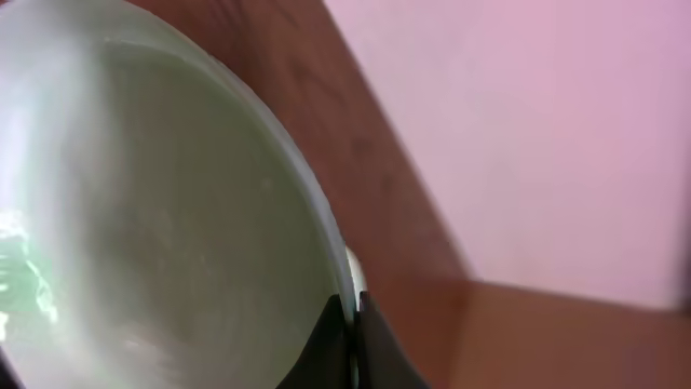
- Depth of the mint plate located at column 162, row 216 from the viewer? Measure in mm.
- About 138 mm.
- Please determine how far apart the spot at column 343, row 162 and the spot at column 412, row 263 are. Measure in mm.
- 271 mm or so.
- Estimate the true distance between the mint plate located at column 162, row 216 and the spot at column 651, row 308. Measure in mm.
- Approximately 857 mm.
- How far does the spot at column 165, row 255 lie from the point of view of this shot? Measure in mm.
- Around 140 mm.
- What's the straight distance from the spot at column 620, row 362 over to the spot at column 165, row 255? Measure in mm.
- Roughly 788 mm in a straight line.
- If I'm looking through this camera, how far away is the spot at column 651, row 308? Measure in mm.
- It's roughly 653 mm from the lens.
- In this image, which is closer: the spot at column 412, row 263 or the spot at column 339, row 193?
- It's the spot at column 339, row 193.
